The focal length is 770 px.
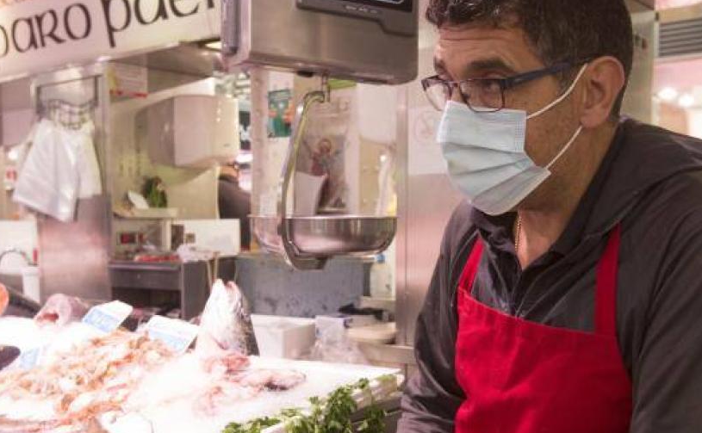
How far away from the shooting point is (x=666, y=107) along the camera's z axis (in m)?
10.3

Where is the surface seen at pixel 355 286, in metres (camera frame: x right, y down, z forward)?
(0.02, 0.36, 3.93)

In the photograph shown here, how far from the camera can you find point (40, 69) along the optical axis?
5.40 m

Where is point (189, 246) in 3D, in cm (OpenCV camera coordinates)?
(-94, 18, 452)

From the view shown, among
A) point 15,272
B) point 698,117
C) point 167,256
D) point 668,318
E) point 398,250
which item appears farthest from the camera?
point 698,117

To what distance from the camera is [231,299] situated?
235cm

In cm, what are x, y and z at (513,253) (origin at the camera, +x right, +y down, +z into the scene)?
(30, 7, 143)

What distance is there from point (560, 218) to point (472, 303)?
0.76 ft

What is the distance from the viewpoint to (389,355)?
305 cm

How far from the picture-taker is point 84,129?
16.3 ft

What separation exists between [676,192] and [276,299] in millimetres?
3284

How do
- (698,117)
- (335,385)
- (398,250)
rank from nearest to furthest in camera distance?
(335,385), (398,250), (698,117)

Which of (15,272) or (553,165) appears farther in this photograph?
(15,272)

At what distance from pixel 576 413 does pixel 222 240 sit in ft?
13.8

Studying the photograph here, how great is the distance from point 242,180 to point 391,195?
3.85 m

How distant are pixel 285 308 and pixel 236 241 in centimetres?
116

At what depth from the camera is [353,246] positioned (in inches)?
87.0

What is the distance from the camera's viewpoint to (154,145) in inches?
205

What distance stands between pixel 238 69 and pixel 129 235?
9.50 feet

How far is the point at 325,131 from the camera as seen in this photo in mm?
3944

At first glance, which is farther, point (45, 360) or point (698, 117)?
point (698, 117)

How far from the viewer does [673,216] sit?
3.80ft
